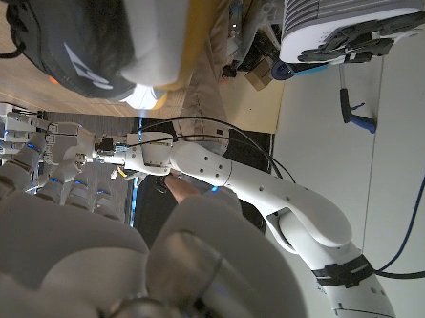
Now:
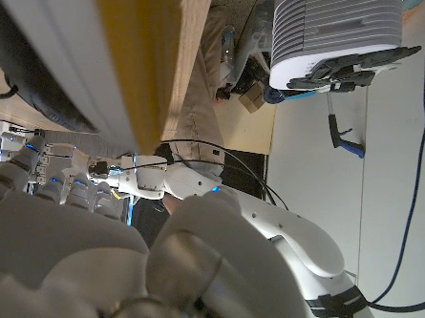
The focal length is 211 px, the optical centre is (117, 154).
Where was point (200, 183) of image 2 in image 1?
[206, 158]
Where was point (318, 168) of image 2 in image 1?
[326, 145]
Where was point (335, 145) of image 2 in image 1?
[346, 120]
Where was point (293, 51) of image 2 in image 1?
[307, 19]
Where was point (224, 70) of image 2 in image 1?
[231, 46]
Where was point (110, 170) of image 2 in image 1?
[116, 147]
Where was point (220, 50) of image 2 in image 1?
[227, 24]
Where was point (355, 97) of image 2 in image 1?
[370, 70]
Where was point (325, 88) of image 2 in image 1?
[339, 59]
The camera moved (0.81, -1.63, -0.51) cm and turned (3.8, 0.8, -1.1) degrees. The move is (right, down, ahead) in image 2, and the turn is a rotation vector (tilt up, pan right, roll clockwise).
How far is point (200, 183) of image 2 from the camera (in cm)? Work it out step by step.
Same point in image 1: (206, 158)
Lens distortion: small
Without the rotation = (206, 158) rotated by (-3.8, -0.8, 1.1) degrees = (203, 174)
Shift in y = 174 - 183 = -9 px, too small to triangulate
Depth ≈ 47.8 cm
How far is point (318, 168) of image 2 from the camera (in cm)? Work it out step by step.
Same point in image 1: (326, 145)
Lens distortion: small
Without the rotation = (326, 145) rotated by (-3.8, -0.8, 1.1) degrees = (320, 163)
Shift in y = 163 - 168 = -5 px, too small to triangulate
Depth ≈ 112.8 cm
